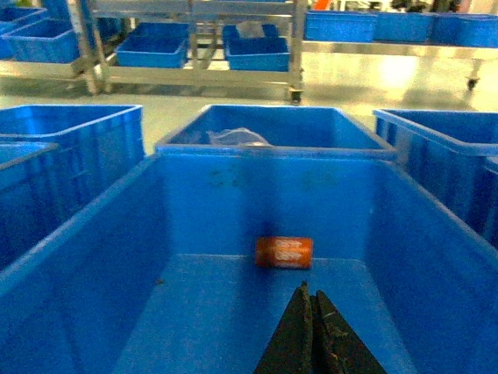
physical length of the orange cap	7.8 cm
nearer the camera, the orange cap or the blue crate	the blue crate
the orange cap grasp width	4.3 cm
